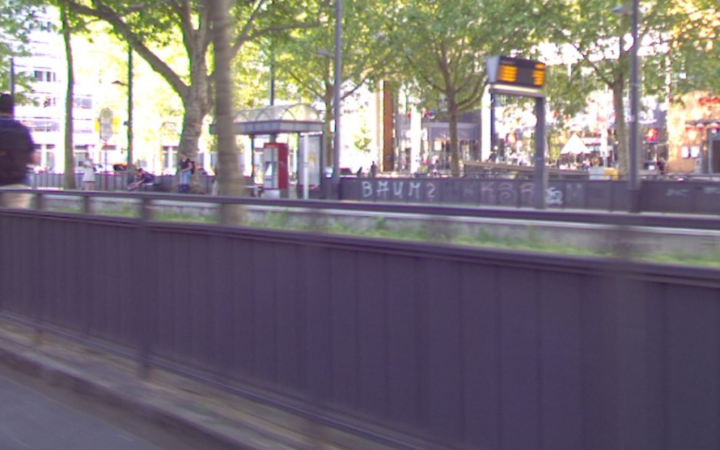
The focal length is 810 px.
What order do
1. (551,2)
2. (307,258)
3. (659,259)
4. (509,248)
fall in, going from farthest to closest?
(551,2)
(509,248)
(307,258)
(659,259)

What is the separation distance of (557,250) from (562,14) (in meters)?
26.3

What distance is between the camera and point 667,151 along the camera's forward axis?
2475 inches

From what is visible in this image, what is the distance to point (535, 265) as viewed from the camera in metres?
10.9

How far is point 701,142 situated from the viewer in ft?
179

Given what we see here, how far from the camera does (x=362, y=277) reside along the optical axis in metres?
10.3

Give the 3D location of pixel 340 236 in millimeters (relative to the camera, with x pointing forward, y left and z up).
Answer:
(16425, 301, -210)

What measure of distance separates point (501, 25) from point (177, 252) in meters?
23.0

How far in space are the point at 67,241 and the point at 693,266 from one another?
8042 millimetres

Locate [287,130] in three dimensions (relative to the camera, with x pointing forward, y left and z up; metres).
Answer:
(26.05, 2.18, 2.92)

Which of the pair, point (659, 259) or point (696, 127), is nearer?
point (659, 259)

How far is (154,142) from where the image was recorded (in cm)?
6762

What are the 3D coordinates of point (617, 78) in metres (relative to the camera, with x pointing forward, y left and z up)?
(35.75, -11.95, 6.56)

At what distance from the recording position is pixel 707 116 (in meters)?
54.2

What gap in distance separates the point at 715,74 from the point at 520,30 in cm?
860

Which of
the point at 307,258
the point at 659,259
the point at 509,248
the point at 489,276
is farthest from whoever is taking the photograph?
the point at 509,248

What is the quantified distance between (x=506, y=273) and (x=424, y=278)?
3.49 ft

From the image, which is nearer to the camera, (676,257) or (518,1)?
(676,257)

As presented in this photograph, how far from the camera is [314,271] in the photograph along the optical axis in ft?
36.8

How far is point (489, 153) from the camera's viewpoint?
7682 centimetres

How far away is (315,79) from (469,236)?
38332mm

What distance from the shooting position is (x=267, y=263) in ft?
39.8

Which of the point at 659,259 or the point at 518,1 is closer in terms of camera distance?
the point at 659,259
